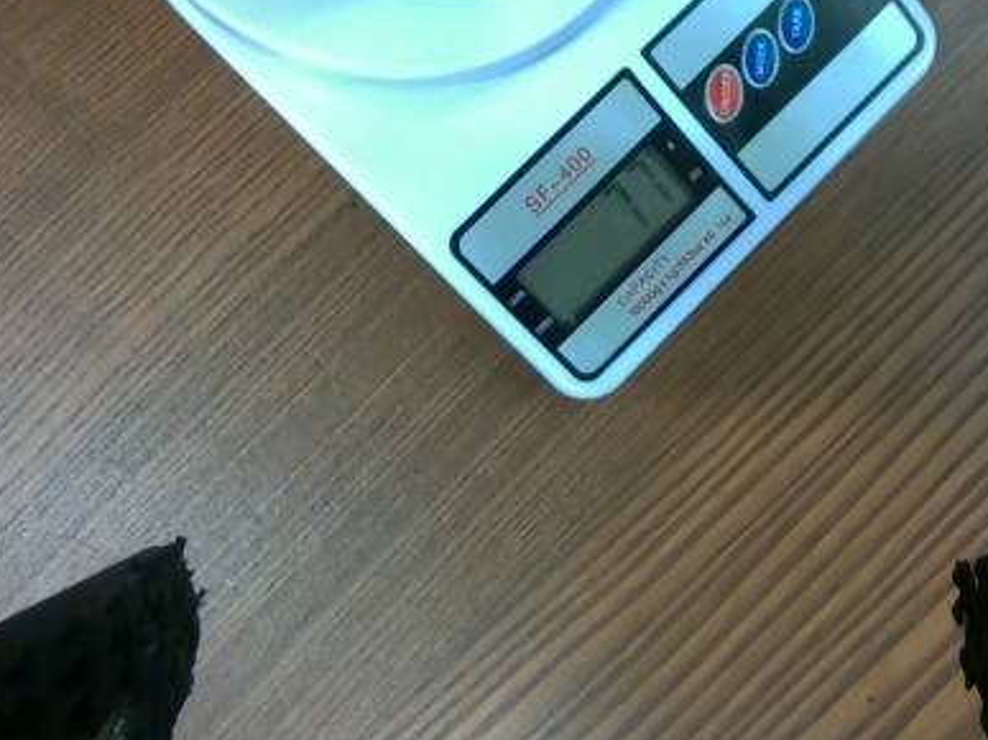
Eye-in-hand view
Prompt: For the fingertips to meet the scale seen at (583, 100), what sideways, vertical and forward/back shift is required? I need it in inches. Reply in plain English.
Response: I can touch the scale with my fingertips by moving 0.2 inches left, 1.0 inches up and 5.9 inches forward.

